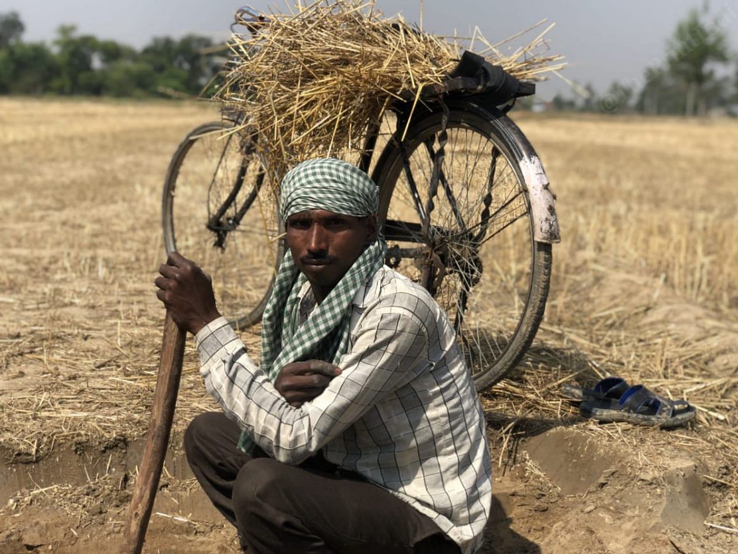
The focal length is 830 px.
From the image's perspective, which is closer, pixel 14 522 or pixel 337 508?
pixel 337 508

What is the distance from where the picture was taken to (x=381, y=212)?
381 cm

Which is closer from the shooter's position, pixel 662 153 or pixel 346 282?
pixel 346 282

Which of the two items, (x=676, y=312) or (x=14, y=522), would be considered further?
(x=676, y=312)

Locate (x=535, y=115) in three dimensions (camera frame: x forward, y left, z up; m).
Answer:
(35.22, -7.08, 6.86)

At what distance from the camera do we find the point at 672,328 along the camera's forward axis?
15.9 feet

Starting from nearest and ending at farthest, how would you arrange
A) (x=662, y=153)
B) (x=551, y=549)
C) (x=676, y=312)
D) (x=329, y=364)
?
(x=329, y=364) < (x=551, y=549) < (x=676, y=312) < (x=662, y=153)

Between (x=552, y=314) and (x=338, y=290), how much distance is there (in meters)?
3.06

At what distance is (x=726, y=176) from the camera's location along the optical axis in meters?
14.4

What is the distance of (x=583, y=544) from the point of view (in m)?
2.93

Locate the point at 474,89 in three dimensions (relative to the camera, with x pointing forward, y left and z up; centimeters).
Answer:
(309, -39, 70)

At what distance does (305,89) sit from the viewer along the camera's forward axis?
10.9ft

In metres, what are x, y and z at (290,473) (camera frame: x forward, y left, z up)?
(2.29, 0.22, -0.54)

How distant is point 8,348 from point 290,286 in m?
2.10

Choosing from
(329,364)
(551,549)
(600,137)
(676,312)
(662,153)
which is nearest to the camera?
(329,364)

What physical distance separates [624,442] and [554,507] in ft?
1.26

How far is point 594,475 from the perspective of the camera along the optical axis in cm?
325

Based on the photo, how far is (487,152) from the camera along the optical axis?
133 inches

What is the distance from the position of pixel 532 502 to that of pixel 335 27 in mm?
2045

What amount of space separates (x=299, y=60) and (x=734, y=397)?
101 inches

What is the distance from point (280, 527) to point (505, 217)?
1624 mm

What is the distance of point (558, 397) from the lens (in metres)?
3.74

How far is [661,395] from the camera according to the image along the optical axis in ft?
12.8
